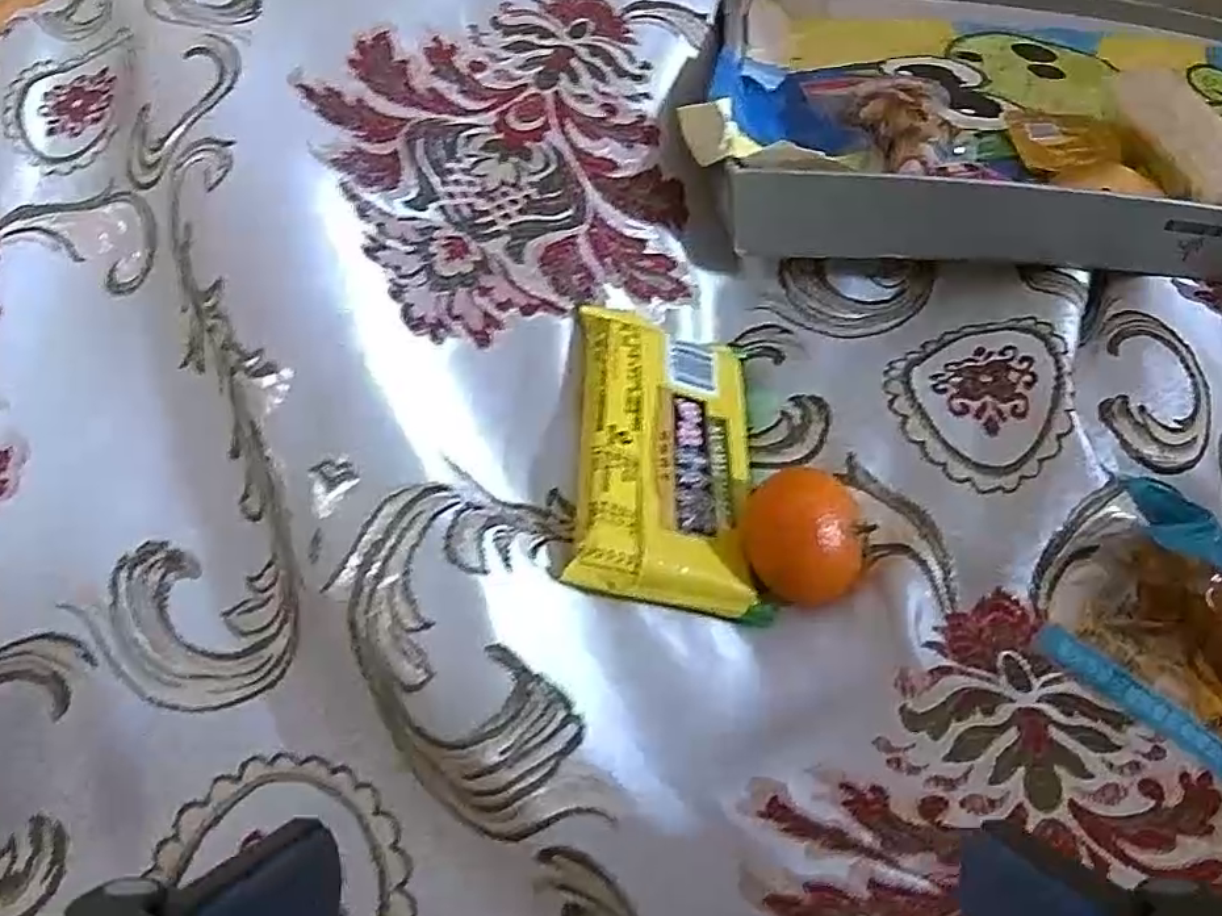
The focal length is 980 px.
(1) To end up at the small round orange fruit seen at x=800, y=525, should the blue-topped snack bag seen at x=1158, y=619 be nudged left or right?
Solution: left
(2) Given a 7 cm finger opening, is the small round orange fruit seen at x=800, y=525 narrow enough? (Y/N)
Solution: Y
